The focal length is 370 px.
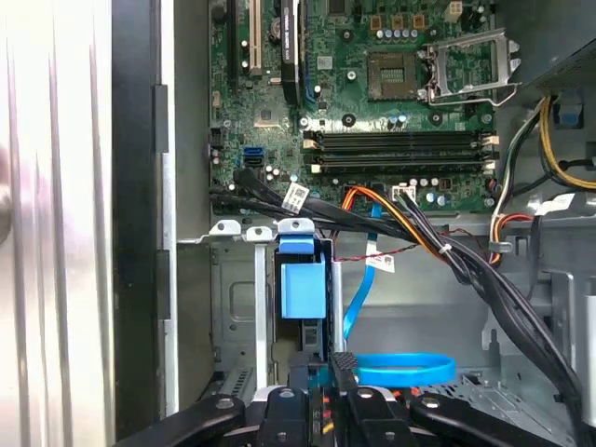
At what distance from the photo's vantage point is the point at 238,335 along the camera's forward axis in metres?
0.335

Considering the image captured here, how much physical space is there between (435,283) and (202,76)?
272 mm

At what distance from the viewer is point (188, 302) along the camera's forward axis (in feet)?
0.870

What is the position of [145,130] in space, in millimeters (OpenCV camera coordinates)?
(-67, -43, 165)

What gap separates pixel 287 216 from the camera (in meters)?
0.262

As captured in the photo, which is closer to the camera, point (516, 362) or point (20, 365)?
point (516, 362)

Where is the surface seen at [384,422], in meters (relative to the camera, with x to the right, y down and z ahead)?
(0.022, 0.049, 0.092)

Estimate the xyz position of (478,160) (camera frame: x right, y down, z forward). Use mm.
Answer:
(151, -55, 305)

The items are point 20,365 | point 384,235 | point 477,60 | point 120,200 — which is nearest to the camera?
point 120,200

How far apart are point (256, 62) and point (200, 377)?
0.261 m

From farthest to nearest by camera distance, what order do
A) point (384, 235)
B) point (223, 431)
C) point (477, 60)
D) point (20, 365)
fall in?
point (20, 365) > point (477, 60) > point (384, 235) > point (223, 431)

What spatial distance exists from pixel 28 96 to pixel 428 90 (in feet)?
1.222

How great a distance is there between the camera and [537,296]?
32.1 cm

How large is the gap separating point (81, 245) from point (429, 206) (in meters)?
0.322

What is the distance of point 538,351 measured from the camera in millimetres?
208

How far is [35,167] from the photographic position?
34.9 cm

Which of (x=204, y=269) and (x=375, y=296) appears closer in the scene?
(x=204, y=269)

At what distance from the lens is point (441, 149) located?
0.311 metres

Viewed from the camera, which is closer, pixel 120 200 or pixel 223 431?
pixel 223 431

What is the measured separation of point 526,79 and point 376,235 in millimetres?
169

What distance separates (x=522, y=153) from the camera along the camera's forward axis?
0.326 metres

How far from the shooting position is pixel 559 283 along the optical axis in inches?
12.29

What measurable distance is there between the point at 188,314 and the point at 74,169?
0.649ft
